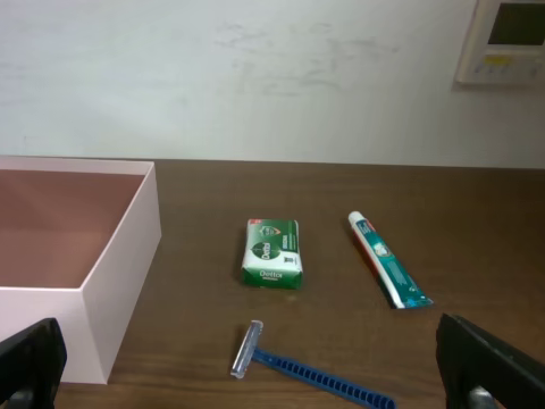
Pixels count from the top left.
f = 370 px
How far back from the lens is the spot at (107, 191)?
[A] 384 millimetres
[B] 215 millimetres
[A]
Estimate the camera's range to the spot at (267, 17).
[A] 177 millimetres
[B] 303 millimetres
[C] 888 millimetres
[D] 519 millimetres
[D]
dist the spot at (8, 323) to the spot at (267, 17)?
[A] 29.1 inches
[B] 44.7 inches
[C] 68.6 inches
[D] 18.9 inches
[D]
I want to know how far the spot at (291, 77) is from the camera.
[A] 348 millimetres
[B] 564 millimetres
[B]
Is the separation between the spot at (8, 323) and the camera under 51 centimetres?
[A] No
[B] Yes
[B]
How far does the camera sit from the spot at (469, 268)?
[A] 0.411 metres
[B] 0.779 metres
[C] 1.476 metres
[A]
